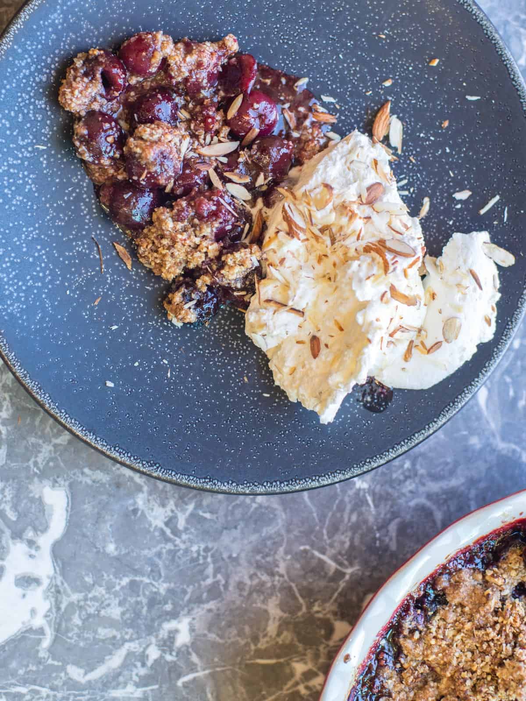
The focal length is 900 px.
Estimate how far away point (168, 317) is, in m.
0.378
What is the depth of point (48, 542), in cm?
40.0
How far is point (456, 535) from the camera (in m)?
0.382
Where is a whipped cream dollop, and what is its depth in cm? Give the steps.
Pixel: (363, 285)
Edge pixels: (302, 168), (418, 388)
Size in pixels = √((418 − 302)² + (388 − 168)²) = 249 px
Real size ≈ 10.0 cm
Depth = focal length × real size ÷ size in pixels = 900 × 10.0 ÷ 249 = 36.1 cm
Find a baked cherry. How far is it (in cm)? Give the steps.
Pixel: (129, 203)
Edge pixels: (99, 193), (153, 211)
Size in pixels = √((153 − 99)² + (211 − 193)²) = 57 px
Real size ≈ 2.3 cm
Depth = focal length × real size ÷ size in pixels = 900 × 2.3 ÷ 57 = 36.3 cm
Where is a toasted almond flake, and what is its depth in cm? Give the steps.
Pixel: (219, 149)
Edge pixels: (197, 152), (238, 144)
Size in pixels = √((238 − 197)² + (152 − 144)²) = 42 px
Real size ≈ 1.7 cm
Depth = focal length × real size ÷ size in pixels = 900 × 1.7 ÷ 42 = 36.4 cm
